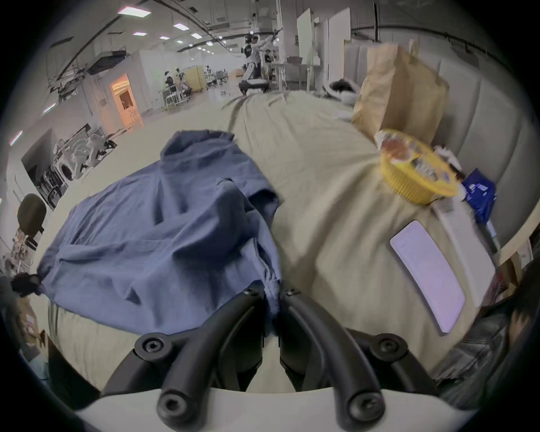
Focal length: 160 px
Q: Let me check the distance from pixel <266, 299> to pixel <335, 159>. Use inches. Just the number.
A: 9.4
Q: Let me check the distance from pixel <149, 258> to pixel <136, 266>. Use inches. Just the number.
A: 0.9
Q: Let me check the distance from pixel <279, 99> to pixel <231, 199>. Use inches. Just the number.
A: 24.6
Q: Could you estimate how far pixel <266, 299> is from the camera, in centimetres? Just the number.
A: 9.0
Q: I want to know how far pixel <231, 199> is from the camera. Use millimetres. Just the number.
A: 140
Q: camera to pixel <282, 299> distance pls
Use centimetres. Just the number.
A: 8.2
